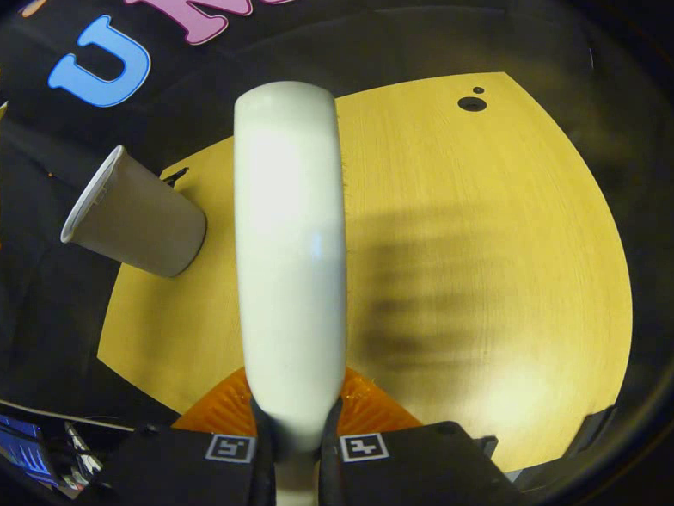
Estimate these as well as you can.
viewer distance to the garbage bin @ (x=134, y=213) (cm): 36
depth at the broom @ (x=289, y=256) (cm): 9
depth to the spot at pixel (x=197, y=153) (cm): 72
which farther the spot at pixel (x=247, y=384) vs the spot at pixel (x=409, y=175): spot at pixel (x=409, y=175)
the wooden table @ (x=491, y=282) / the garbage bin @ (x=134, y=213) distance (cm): 53
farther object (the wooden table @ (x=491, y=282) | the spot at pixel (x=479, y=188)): spot at pixel (x=479, y=188)
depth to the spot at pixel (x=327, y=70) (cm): 50
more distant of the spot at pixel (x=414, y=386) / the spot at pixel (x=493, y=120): spot at pixel (x=493, y=120)
